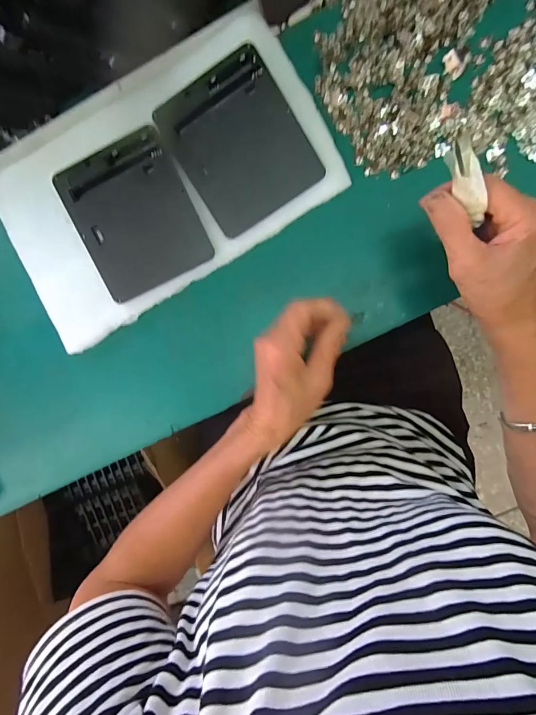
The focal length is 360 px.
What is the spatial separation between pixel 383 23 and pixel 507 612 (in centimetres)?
45.3

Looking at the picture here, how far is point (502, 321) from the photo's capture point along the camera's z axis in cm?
26.4

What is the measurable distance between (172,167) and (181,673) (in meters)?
0.389

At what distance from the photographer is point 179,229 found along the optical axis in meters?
0.351

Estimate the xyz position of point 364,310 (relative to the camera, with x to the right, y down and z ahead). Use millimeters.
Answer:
(95, -46, 354)

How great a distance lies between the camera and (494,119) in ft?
1.071

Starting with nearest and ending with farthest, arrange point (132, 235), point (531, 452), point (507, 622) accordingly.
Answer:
point (507, 622), point (531, 452), point (132, 235)

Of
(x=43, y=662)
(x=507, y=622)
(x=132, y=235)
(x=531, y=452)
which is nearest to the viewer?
(x=507, y=622)

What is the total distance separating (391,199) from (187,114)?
206 mm

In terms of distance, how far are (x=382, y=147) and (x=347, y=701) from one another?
0.396m

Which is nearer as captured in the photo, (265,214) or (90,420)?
(265,214)

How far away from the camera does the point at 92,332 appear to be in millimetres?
365

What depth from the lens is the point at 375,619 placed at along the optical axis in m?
0.192

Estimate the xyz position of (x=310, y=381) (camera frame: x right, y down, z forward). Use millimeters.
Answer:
(35, 19, 293)

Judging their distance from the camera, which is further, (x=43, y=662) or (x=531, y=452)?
(x=531, y=452)

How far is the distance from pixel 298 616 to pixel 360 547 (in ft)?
0.215

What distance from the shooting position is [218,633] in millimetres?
205

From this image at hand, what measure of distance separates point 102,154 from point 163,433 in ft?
0.905

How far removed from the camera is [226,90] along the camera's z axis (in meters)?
0.330

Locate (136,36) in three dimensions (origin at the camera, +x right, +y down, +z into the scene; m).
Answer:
(-0.125, -0.305, 0.344)

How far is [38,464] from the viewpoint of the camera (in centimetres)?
39.3

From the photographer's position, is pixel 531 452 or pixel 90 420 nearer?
pixel 531 452

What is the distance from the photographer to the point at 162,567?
0.309 m
